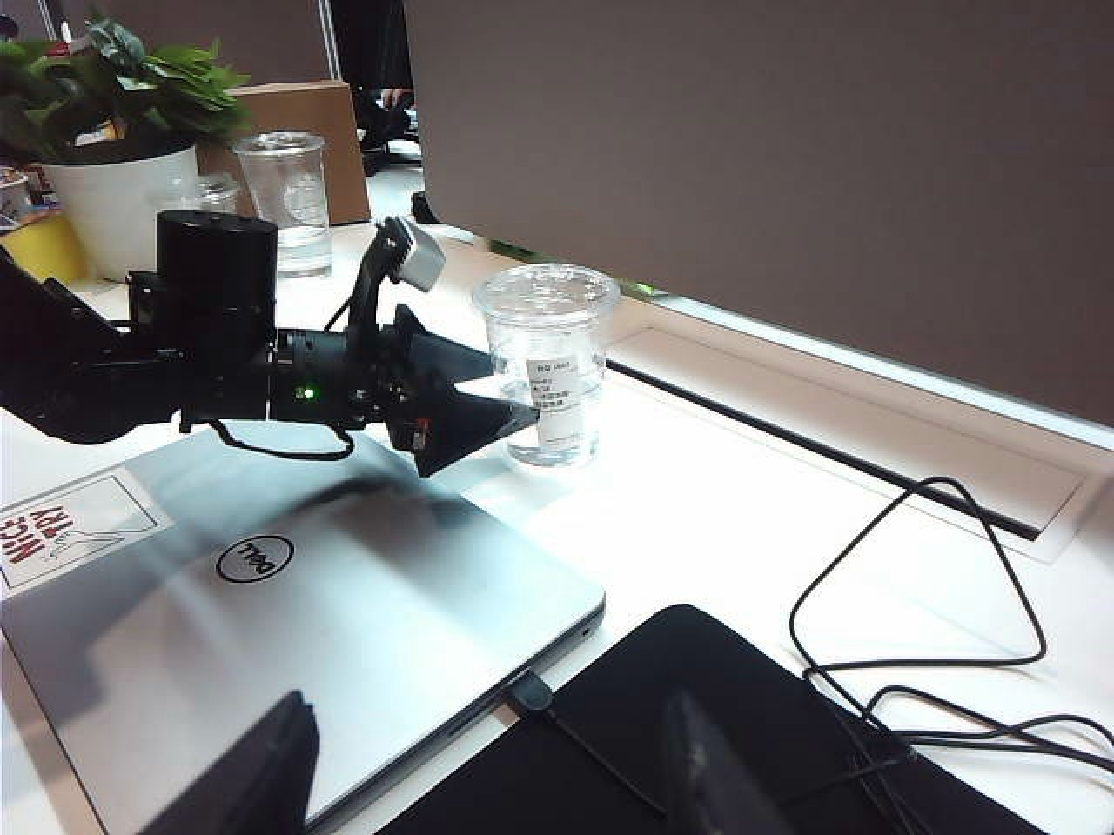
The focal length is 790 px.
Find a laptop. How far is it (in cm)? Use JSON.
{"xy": [350, 583], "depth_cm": 41.3}
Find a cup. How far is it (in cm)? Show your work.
Location: (547, 312)
Endpoints: (546, 265), (546, 465)
Apparent size = 465 − 265 = 200 px
True size ≈ 13.3 cm
Depth = focal length × true size / apparent size = 790 × 13.3 / 200 = 52.5 cm
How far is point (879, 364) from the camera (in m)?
0.659
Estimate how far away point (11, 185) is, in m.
1.010
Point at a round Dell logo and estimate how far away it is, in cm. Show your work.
Location: (256, 557)
Endpoints: (218, 559), (289, 559)
Apparent size = 289 − 218 = 71 px
True size ≈ 3.9 cm
Depth = focal length × true size / apparent size = 790 × 3.9 / 71 = 43.4 cm
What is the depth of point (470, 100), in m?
0.878
